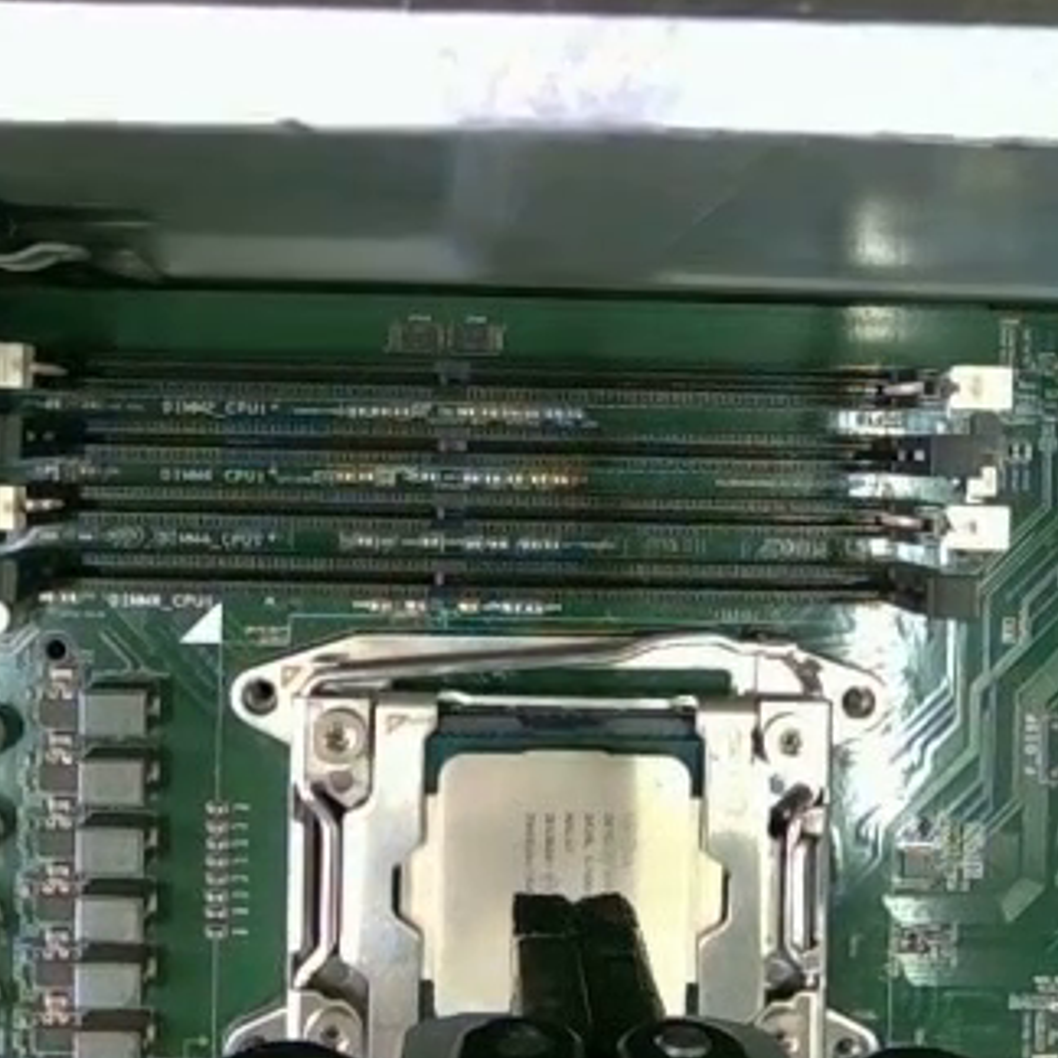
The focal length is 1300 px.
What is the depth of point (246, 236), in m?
0.179
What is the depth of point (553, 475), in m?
0.203
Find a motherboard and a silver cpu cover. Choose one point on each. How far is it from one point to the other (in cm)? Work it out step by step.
Motherboard: at (44, 638), depth ≈ 20.1 cm
Silver cpu cover: at (684, 801), depth ≈ 19.7 cm
Gap in the image plane ≈ 10.2 cm
Depth gap = 20.1 - 19.7 = 0.4 cm
Total distance = √(gap in the image plane² + depth gap²) = √(10.2² + 0.4²) = 10.2 cm
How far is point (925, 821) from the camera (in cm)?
20.6
